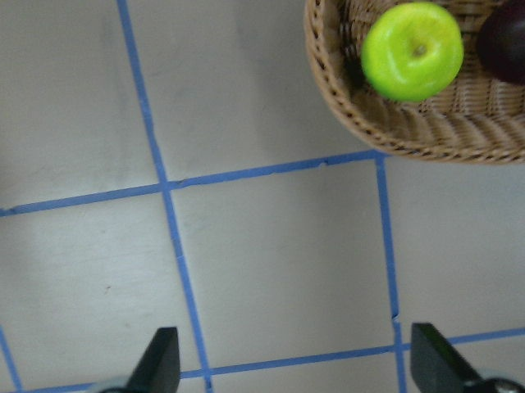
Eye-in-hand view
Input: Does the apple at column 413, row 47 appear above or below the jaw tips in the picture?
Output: above
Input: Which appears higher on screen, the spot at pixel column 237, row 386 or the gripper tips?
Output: the gripper tips
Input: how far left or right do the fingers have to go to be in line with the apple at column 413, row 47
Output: right by 110 millimeters
